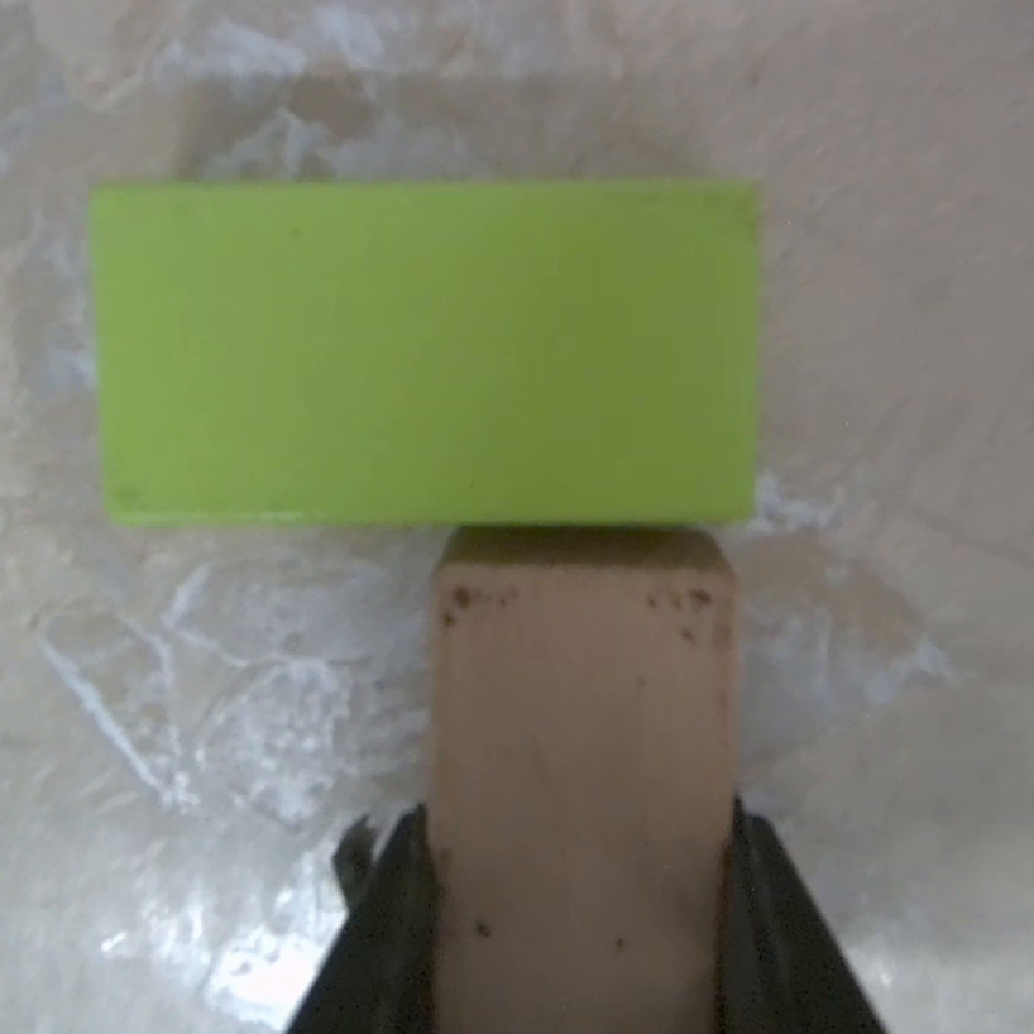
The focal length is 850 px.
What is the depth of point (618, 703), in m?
0.081
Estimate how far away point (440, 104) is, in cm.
8.9
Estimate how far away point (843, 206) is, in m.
0.092
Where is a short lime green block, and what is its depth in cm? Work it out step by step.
Location: (472, 352)
Edge pixels: (98, 355), (757, 351)
Span in the image = √((757 − 98)² + (355 − 351)²) = 659 px
Real span ≈ 6.0 cm
Distance = focal length × real span ÷ span in the image = 850 × 6.0 ÷ 659 = 7.7 cm
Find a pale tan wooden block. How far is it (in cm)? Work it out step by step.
Location: (582, 799)
Edge pixels: (429, 840), (724, 847)
Span in the image = √((724 − 429)² + (847 − 840)²) = 295 px
Real span ≈ 2.9 cm
Distance = focal length × real span ÷ span in the image = 850 × 2.9 ÷ 295 = 8.4 cm
